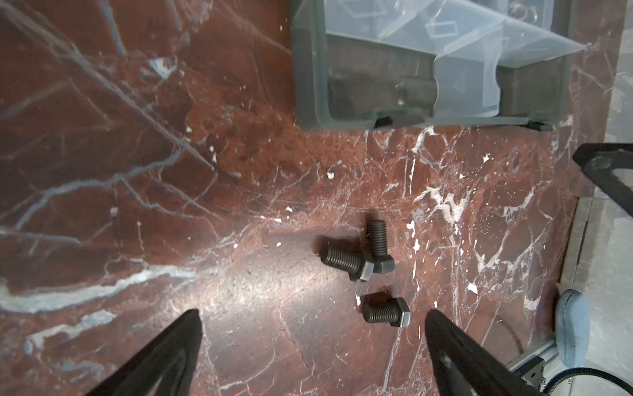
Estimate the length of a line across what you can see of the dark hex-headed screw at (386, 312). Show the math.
Actual span: about 4.4 cm
Opposite edges: (362, 312), (410, 312)
Apparent span = 410 - 362 = 48 px
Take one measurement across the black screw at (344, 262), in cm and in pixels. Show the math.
Actual span: about 4.3 cm
Opposite edges: (320, 257), (373, 269)
Apparent span = sqrt((373 - 320)^2 + (269 - 257)^2) = 54 px
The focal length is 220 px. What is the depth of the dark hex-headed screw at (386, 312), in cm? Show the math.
Depth = focal length * actual span / apparent span = 220 * 4.4 / 48 = 20.2 cm
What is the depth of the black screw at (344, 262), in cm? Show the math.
Depth = focal length * actual span / apparent span = 220 * 4.3 / 54 = 17.5 cm
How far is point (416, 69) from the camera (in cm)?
20.3
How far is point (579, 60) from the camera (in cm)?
35.1
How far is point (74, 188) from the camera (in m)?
0.115
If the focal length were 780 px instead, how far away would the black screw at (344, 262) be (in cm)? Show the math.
Depth = focal length * actual span / apparent span = 780 * 4.3 / 54 = 62.1 cm
